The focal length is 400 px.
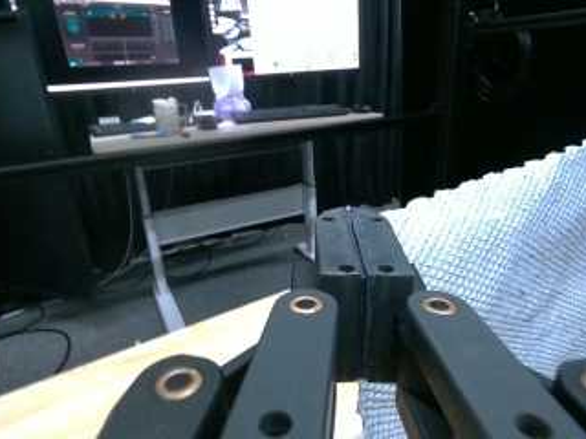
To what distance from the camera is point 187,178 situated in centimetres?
195.0

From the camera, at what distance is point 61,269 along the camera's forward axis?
147.9 cm

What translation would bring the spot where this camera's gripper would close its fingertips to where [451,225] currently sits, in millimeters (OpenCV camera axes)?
(50, -4, 49)

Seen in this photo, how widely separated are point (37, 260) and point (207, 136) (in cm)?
87.6

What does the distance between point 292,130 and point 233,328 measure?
30.51 inches

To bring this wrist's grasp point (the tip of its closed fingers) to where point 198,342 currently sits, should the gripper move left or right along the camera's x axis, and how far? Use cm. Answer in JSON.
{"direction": "left", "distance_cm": 12.8}

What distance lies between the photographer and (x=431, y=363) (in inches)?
2.36

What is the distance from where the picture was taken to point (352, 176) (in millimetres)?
2457

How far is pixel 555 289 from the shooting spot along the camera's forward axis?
18.5cm

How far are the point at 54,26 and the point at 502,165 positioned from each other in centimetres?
155.3

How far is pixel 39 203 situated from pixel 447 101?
1.482m

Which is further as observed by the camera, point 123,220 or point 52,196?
point 123,220

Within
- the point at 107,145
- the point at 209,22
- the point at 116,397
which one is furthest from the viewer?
the point at 209,22

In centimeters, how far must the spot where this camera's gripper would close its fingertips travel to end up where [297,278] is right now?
2.4

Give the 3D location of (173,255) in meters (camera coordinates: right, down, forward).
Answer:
(-0.620, 0.186, 2.081)

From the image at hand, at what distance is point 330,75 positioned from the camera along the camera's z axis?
2.093 meters

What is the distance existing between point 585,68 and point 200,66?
126.5 centimetres

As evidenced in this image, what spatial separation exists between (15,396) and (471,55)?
1.542 metres

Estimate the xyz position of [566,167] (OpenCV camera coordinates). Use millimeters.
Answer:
(131, -25, 183)

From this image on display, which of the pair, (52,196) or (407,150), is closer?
(52,196)

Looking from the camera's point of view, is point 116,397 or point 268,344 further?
point 116,397

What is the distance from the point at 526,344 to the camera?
18.0 cm

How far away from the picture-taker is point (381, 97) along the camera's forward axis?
233.3cm

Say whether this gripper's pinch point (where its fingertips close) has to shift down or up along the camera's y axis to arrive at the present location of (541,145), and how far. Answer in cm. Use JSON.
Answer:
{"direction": "up", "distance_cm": 24.5}

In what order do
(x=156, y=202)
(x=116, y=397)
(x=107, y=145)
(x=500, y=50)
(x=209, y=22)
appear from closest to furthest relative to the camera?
(x=116, y=397) < (x=107, y=145) < (x=500, y=50) < (x=209, y=22) < (x=156, y=202)

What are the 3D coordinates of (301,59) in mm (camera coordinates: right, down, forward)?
(35, -663, 1635)

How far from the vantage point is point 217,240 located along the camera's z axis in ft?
7.183
